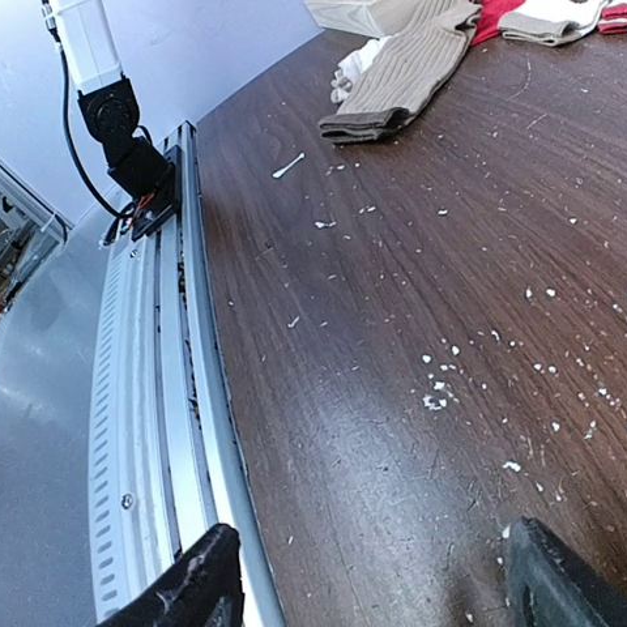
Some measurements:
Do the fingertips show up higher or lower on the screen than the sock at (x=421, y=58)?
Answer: Lower.
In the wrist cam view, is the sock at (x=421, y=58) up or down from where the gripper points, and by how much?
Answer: Up by 15.2 centimetres.
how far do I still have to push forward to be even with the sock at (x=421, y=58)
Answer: Approximately 32.9 centimetres.
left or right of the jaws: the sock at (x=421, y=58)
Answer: Right.
